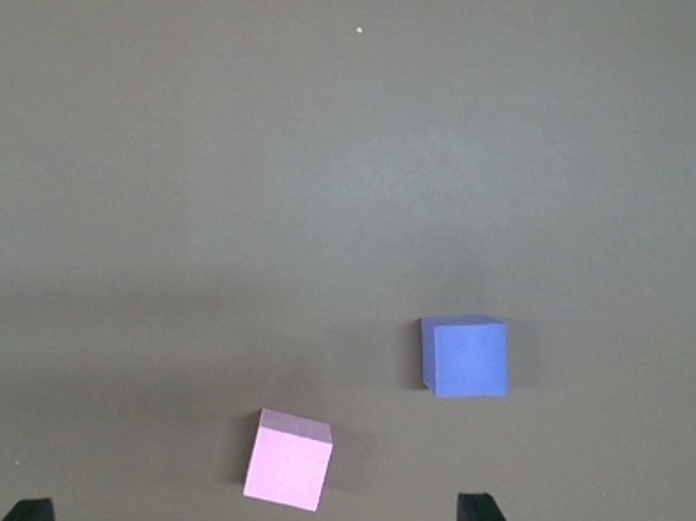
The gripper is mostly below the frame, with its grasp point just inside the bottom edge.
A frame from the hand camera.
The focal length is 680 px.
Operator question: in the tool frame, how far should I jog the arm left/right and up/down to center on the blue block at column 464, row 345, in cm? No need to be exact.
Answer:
15 to the right and 6 down
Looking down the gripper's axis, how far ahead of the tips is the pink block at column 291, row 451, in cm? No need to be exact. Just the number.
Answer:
39
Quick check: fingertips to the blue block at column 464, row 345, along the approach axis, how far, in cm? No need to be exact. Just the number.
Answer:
39
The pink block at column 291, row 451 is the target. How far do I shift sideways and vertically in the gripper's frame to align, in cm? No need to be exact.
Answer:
1 to the right and 15 down
